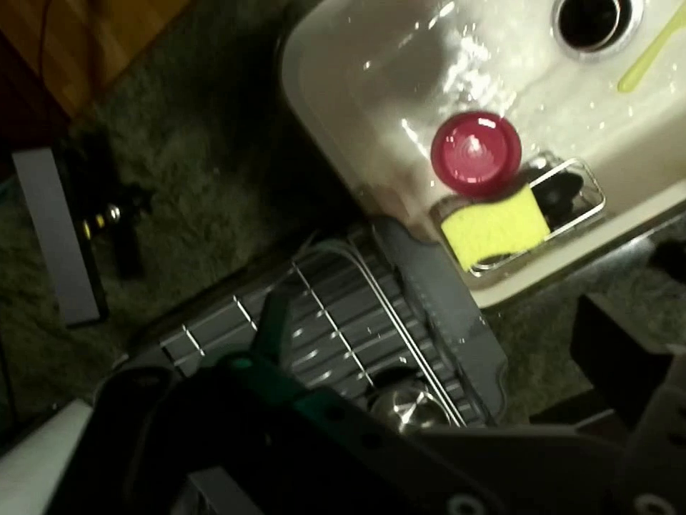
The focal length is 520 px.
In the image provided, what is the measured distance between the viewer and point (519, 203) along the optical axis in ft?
2.10

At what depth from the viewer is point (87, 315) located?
0.47 meters

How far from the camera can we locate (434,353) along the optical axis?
60.5cm

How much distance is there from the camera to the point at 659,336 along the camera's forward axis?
607mm

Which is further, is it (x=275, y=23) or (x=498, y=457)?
(x=275, y=23)

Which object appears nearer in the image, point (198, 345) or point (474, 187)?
point (198, 345)

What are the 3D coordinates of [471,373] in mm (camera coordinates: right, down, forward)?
(153, 139, 629)

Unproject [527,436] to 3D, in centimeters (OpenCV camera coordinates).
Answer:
(3.4, 3.3, 9.6)

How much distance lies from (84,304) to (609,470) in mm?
470

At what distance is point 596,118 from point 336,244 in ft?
1.42

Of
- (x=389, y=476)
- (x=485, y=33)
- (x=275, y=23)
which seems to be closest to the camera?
(x=389, y=476)

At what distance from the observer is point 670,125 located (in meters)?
0.71

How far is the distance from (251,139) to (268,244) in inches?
5.15

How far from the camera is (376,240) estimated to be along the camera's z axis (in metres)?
0.60

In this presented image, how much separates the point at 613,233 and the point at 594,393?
0.19 metres

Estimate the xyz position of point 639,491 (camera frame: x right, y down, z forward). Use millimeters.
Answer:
(40, 32, 72)

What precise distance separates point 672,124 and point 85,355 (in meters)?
0.88

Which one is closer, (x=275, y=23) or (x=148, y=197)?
(x=275, y=23)

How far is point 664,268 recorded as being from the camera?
582mm

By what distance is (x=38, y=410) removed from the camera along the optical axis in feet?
2.68

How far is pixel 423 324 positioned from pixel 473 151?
0.988 feet

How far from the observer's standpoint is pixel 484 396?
2.079 feet

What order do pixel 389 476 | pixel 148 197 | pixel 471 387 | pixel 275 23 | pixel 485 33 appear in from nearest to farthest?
pixel 389 476 < pixel 275 23 < pixel 471 387 < pixel 148 197 < pixel 485 33
